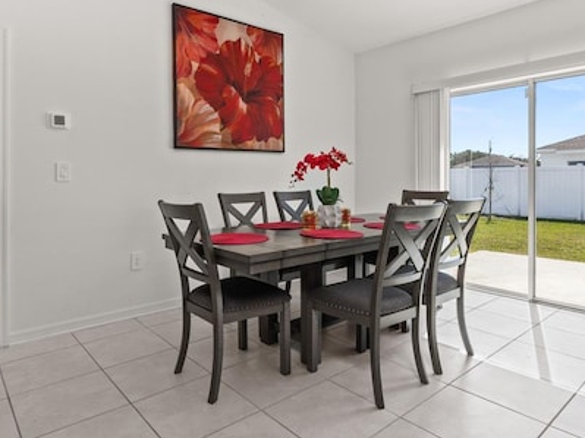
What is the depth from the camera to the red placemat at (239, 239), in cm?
227.5
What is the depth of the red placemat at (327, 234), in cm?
240.8
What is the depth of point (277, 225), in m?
2.791
